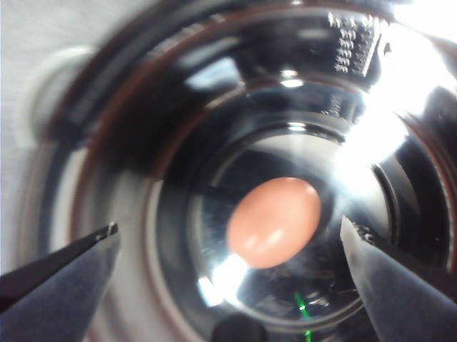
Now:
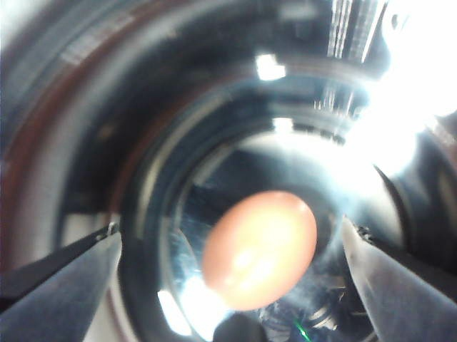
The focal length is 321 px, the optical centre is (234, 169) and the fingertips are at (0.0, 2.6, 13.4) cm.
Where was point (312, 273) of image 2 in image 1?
[312, 244]
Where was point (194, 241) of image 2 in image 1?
[219, 217]
